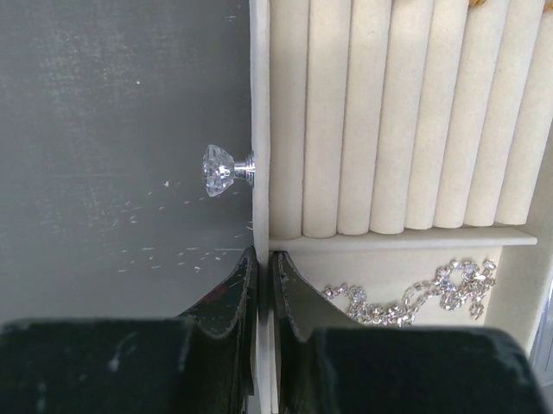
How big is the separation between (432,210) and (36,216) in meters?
0.22

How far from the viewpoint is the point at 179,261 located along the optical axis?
20.7cm

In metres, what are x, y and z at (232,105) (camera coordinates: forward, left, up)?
(0.188, 0.025, 0.058)

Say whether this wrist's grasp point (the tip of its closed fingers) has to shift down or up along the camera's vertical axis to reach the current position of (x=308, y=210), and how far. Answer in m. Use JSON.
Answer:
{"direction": "up", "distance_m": 0.020}

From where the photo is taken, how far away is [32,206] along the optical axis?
0.18m

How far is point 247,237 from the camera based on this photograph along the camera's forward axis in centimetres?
21.5

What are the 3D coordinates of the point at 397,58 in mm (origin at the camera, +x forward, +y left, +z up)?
(167, -61, 76)

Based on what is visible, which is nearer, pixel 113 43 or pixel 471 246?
pixel 113 43

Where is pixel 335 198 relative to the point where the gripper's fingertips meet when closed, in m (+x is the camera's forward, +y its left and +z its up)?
(0.040, -0.037, 0.026)

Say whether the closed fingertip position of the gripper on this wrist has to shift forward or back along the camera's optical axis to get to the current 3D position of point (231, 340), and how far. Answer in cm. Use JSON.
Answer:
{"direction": "back", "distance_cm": 10.9}

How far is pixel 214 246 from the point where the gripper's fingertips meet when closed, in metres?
0.07

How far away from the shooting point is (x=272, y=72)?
0.544ft

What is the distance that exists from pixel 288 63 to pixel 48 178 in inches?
5.38

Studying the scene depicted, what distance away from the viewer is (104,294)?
0.658 feet

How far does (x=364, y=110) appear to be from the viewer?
0.17 m

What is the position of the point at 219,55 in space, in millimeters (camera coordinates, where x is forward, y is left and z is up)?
(178, 30, 82)

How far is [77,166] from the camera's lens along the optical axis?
0.578 feet

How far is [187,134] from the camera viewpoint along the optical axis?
186 mm

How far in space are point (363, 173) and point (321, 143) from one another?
1.13 inches

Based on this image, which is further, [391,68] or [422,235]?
[422,235]

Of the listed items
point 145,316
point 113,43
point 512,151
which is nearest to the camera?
point 113,43

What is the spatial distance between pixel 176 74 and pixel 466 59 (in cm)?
15.0

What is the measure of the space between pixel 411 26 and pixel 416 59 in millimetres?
15

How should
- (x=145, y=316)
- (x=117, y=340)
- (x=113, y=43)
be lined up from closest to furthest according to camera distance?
1. (x=117, y=340)
2. (x=113, y=43)
3. (x=145, y=316)

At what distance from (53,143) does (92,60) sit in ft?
0.15

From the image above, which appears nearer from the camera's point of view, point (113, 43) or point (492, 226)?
point (113, 43)

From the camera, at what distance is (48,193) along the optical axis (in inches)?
6.95
